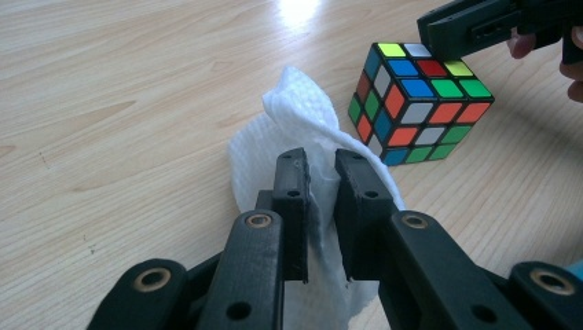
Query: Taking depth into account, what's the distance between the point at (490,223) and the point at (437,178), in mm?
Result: 40
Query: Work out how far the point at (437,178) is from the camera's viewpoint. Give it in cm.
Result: 20.0
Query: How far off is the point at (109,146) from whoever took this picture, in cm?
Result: 18.4
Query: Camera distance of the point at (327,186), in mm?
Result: 95
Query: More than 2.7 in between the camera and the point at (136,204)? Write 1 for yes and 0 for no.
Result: 1
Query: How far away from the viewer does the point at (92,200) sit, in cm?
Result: 16.1
